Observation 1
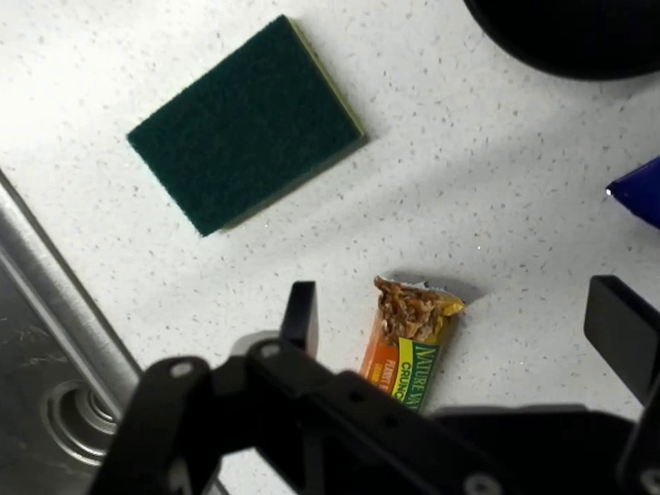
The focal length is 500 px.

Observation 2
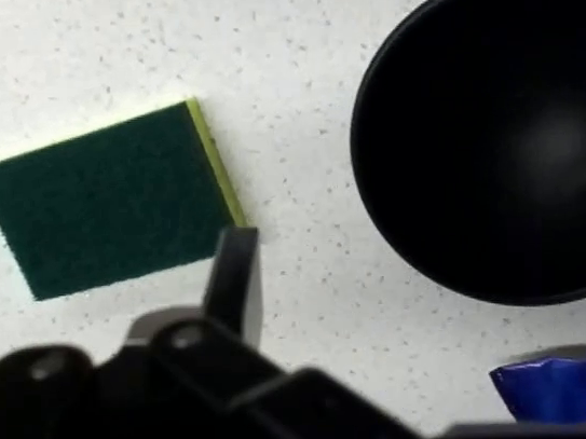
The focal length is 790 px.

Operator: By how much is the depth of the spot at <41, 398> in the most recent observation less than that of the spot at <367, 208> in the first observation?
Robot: 18.4 centimeters
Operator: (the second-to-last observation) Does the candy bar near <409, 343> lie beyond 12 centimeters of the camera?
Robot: yep
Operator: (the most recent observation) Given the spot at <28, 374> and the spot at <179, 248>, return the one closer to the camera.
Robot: the spot at <28, 374>
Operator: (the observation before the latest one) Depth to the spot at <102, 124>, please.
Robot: ~29.8 centimeters
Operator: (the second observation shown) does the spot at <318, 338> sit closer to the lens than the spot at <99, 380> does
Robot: nope
